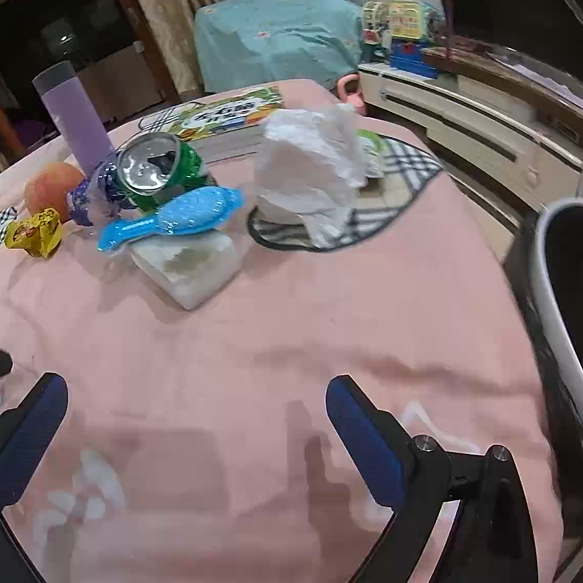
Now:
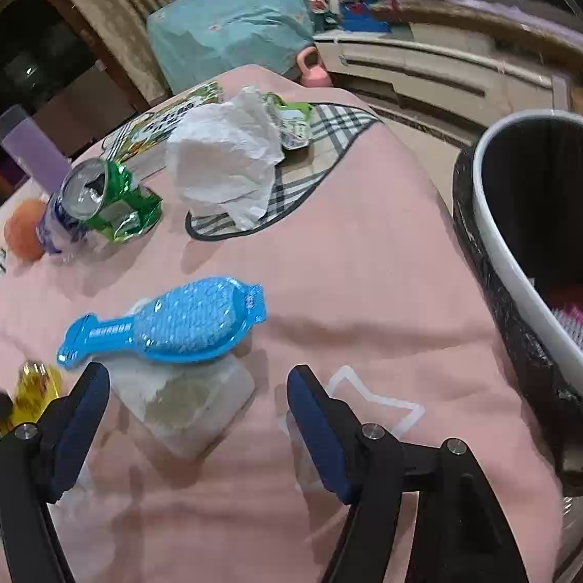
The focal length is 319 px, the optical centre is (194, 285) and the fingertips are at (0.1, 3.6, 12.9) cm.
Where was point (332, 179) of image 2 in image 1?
[406, 217]
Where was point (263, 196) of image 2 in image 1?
[340, 216]
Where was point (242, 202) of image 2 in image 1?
[318, 218]
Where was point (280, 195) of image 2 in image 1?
[354, 219]
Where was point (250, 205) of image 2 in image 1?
[325, 222]
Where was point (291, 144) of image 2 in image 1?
[368, 171]
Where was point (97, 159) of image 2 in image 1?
[164, 135]
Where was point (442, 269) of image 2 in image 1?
[502, 326]
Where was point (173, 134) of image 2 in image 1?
[266, 131]
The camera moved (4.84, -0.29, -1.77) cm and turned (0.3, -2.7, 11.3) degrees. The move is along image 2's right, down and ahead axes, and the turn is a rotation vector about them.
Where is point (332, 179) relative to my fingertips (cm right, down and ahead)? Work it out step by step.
Same point in image 1: (406, 217)
Lens distortion: too large to triangulate
Estimated depth ≈ 19.3 cm
Right of the camera ≈ 9.3 cm
Down from the camera ≈ -7.2 cm
Offset = (right, down, depth) − fingertips = (9.3, -7.2, 19.3) − (0.1, 3.6, 12.9) = (9.2, -10.8, 6.4) cm
Would closing now pinch that exact spot? no
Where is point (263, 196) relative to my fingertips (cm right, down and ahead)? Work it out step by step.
Same point in image 1: (340, 216)
Lens distortion: too large to triangulate
Estimated depth ≈ 20.8 cm
Right of the camera ≈ 4.8 cm
Down from the camera ≈ -6.1 cm
Offset = (right, down, depth) − fingertips = (4.8, -6.1, 20.8) − (0.1, 3.6, 12.9) = (4.7, -9.7, 7.9) cm
Would closing now pinch that exact spot? no
